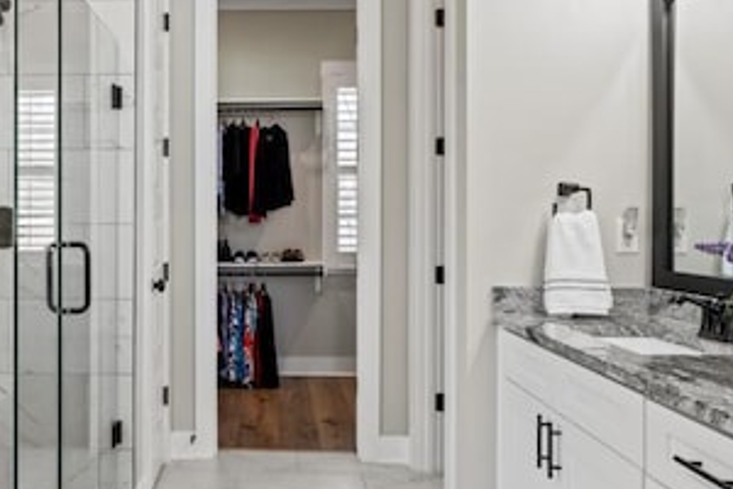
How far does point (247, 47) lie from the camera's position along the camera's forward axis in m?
5.80

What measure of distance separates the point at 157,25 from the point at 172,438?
199 cm

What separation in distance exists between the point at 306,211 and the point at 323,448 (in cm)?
234

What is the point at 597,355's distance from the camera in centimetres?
200

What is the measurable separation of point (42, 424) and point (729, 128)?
2169 millimetres

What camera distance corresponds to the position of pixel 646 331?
2.53m

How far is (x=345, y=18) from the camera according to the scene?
595 centimetres

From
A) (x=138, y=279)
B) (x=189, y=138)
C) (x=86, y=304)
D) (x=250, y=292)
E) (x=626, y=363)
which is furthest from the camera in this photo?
(x=250, y=292)

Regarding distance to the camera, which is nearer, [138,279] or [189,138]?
[138,279]

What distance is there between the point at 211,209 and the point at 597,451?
2276 millimetres

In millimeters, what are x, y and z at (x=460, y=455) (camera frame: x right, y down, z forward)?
(317, 752, 2820)

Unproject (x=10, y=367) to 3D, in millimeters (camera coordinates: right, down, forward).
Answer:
(-947, 329, 1922)

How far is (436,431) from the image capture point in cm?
371

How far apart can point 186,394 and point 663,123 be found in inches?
94.9

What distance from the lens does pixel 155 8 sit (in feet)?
10.7

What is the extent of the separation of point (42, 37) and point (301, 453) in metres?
2.61

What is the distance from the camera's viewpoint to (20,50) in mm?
1979

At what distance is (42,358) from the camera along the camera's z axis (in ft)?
6.71

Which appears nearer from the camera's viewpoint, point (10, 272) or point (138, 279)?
point (10, 272)

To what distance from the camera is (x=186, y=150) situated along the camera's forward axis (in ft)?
12.1

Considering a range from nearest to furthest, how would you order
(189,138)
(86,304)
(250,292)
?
(86,304)
(189,138)
(250,292)

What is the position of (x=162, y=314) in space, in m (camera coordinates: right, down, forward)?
(-0.95, 0.32, 3.45)

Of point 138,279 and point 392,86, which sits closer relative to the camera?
point 138,279
